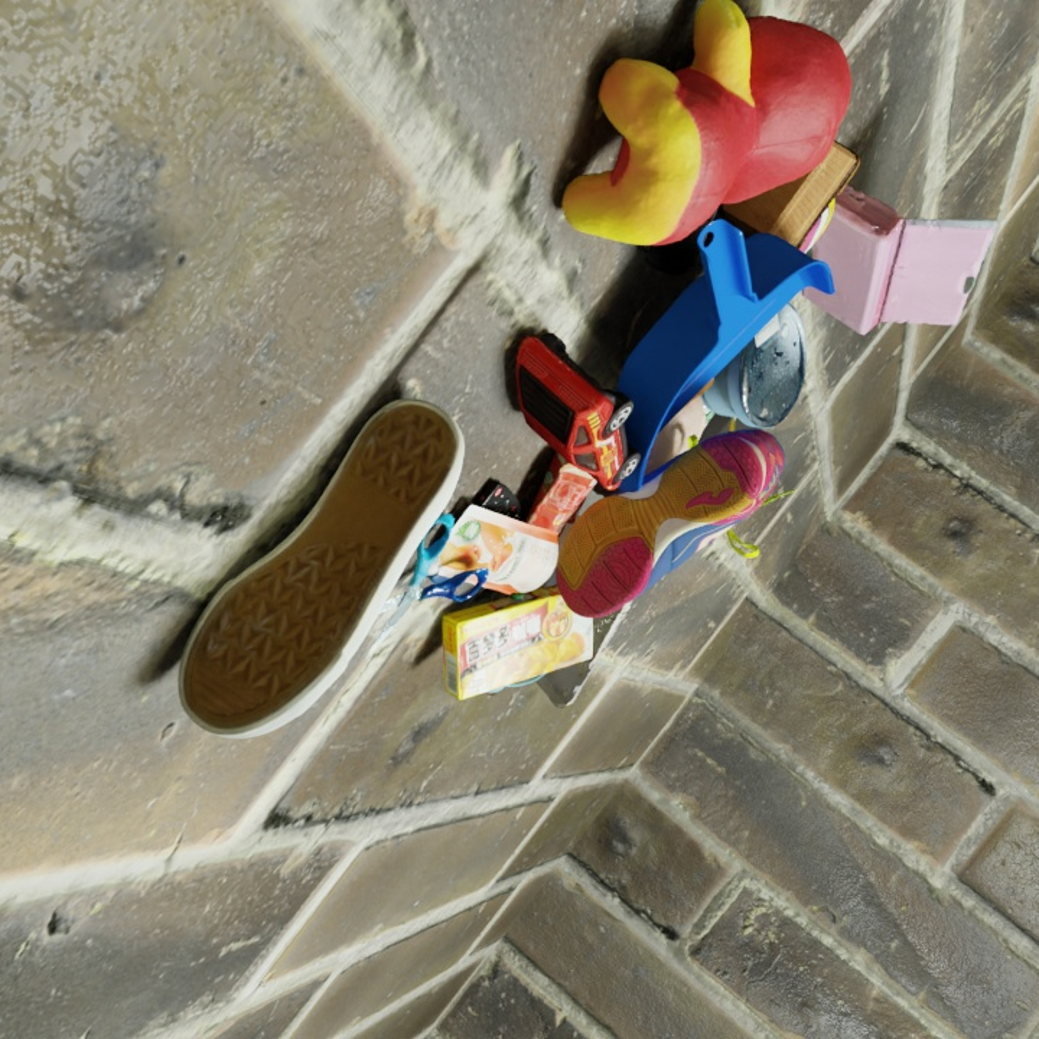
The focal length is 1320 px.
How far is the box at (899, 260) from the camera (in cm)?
133.1
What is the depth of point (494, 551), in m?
1.040
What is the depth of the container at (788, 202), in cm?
107.5
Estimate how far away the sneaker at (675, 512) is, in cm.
114.7
